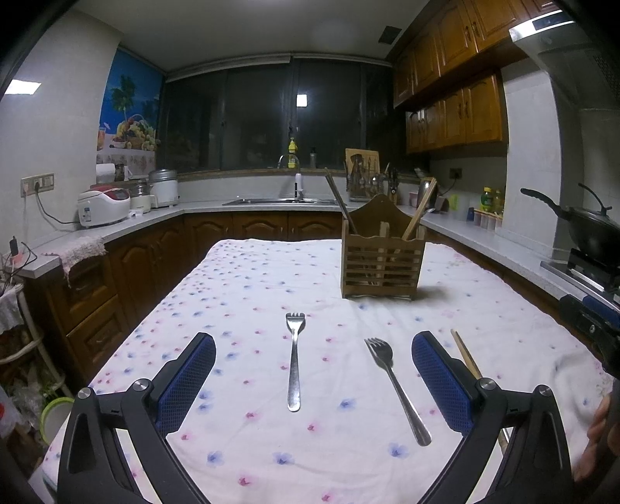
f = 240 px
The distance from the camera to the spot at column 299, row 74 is 1.8 meters.
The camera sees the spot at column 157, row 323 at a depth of 0.3 meters.
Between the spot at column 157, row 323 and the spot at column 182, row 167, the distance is 2.3 meters.
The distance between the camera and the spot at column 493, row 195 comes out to 1.2 meters.
